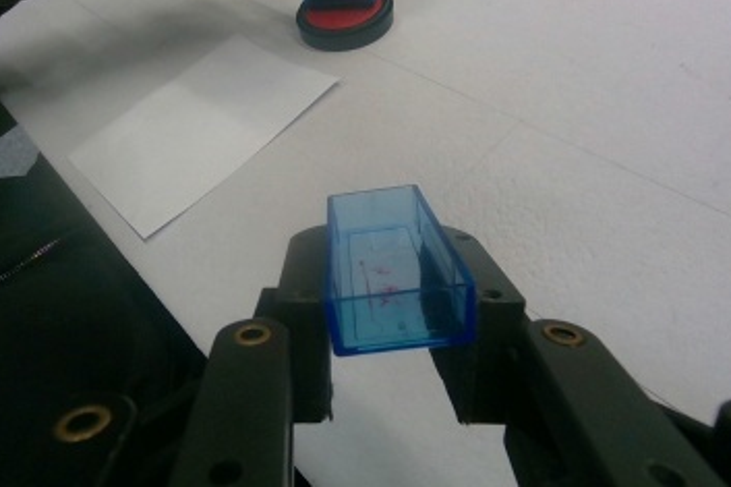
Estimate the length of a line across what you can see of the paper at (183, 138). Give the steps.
Actual size ≈ 14.5 cm
Endpoints: (106, 197), (285, 63)
Size in pixels = √((285 − 106)² + (197 − 63)²) = 224 px
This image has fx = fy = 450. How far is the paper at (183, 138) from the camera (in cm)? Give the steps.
Distance = focal length × actual size ÷ size in pixels = 450 × 14.5 ÷ 224 = 29.1 cm
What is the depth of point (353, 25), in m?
0.299
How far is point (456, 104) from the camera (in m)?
0.260
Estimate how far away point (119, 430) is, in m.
0.056
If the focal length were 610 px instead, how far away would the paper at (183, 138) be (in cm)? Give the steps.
Distance = focal length × actual size ÷ size in pixels = 610 × 14.5 ÷ 224 = 39.5 cm
